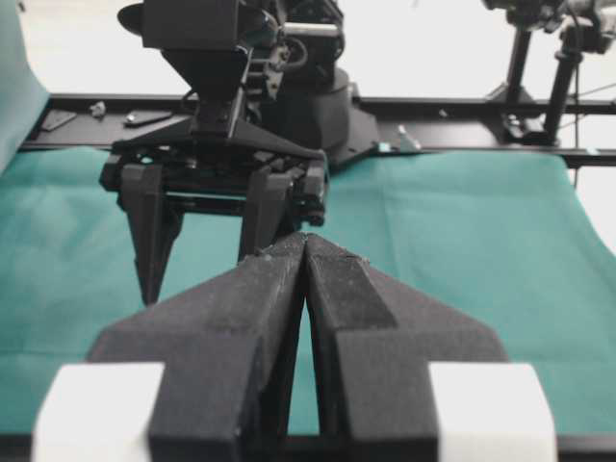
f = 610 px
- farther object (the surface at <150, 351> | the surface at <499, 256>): The surface at <499, 256>.
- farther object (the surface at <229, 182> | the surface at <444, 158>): The surface at <444, 158>.
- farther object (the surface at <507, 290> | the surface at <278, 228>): The surface at <507, 290>.
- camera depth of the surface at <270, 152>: 33.2 cm.
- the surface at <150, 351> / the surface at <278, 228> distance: 25.6 cm.
